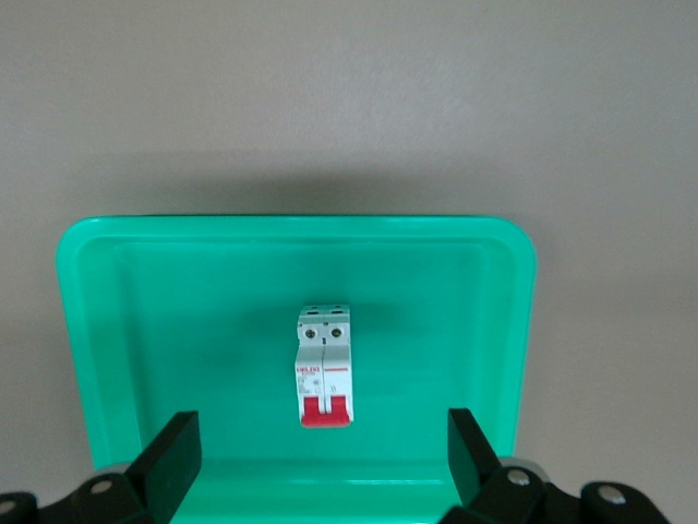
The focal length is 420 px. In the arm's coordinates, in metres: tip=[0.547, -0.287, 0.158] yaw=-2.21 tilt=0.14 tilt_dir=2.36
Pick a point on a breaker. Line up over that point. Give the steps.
Breaker: pixel (323, 359)
Where the gripper would land: (339, 288)
Gap right in the image ≈ -0.008 m
Gap up in the image ≈ -0.027 m
Image right, in the arm's axes = (cos(yaw), sin(yaw)) = (cos(-2.21), sin(-2.21)) = (-0.597, -0.803)
Image up, in the arm's axes = (-sin(yaw), cos(yaw)) = (0.803, -0.597)
Move = gap right × image right + gap up × image up = -0.008 × (-0.597, -0.803) + (-0.027) × (0.803, -0.597) = (-0.017, 0.023) m
Target = tip + move = (0.547, -0.287) + (-0.017, 0.023) = (0.530, -0.264) m
Distance to move = √((-0.017)² + 0.023²) = 0.029 m
Already lined up (within 0.02 m)? 0.029 ≥ 0.02, so no
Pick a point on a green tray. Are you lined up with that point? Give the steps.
Green tray: pixel (182, 305)
Where the gripper would land: (339, 288)
Gap right in the image ≈ -0.121 m
Gap up in the image ≈ -0.011 m
Image right, in the arm's axes = (cos(yaw), sin(yaw)) = (cos(-2.21), sin(-2.21)) = (-0.597, -0.803)
Image up, in the arm's axes = (-sin(yaw), cos(yaw)) = (0.803, -0.597)
Move = gap right × image right + gap up × image up = -0.121 × (-0.597, -0.803) + (-0.011) × (0.803, -0.597) = (0.063, 0.104) m
Target = tip + move = (0.547, -0.287) + (0.063, 0.104) = (0.610, -0.183) m
Distance to move = √(0.063² + 0.104²) = 0.122 m
Lined up (within 0.02 m)? 0.122 ≥ 0.02, so no
